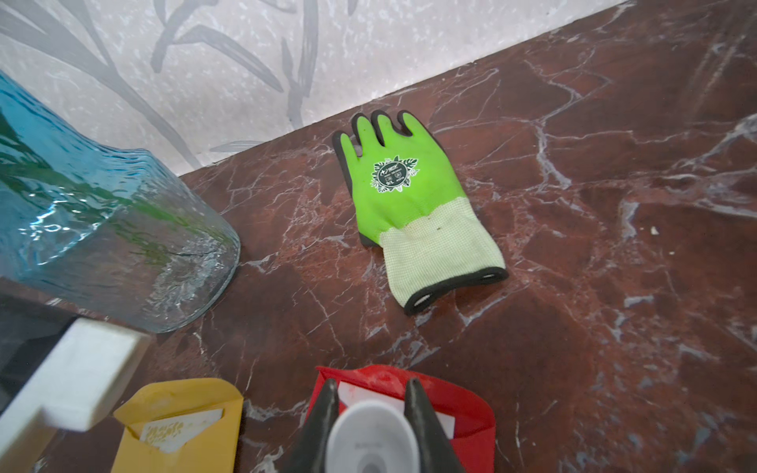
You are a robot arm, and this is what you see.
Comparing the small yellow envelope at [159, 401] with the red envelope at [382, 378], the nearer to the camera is the red envelope.
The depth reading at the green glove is 22.3 centimeters.
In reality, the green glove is 9.3 centimeters wide.
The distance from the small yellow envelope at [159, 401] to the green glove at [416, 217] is 22.9 centimeters.
